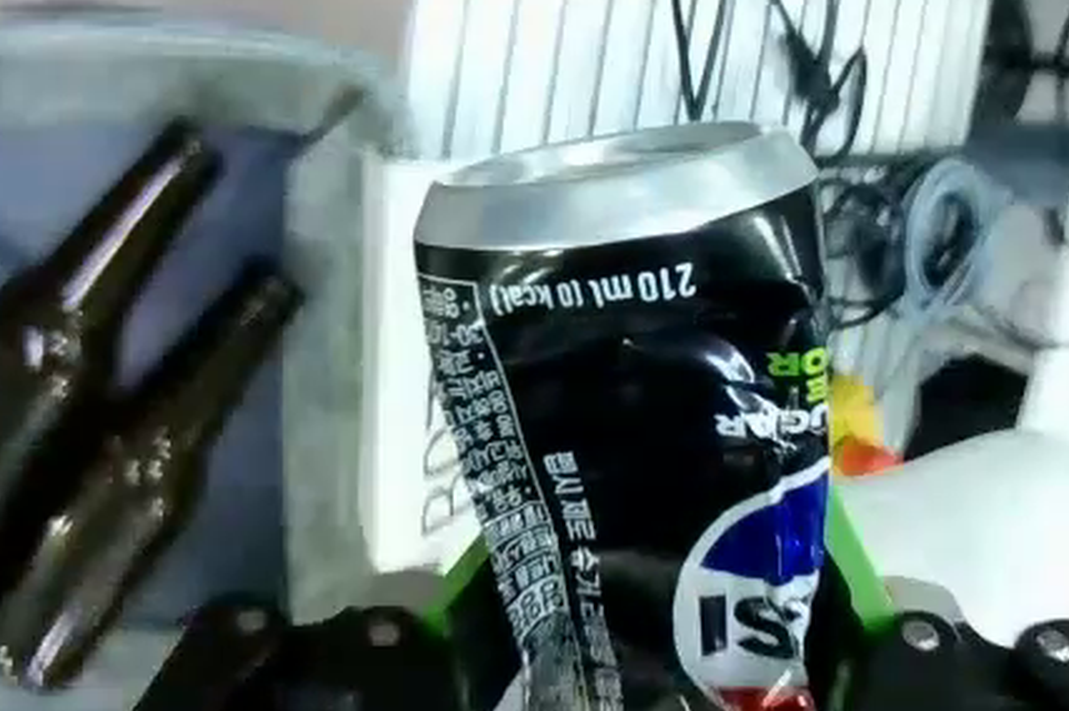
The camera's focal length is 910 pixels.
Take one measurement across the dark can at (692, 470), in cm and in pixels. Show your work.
Physical size ≈ 4.2 cm
Edge pixels: (474, 496), (827, 455)
Size in pixels = √((827 − 474)² + (496 − 455)²) = 355 px
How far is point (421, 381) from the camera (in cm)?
27.4
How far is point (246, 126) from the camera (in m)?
0.32
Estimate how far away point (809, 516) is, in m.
0.10
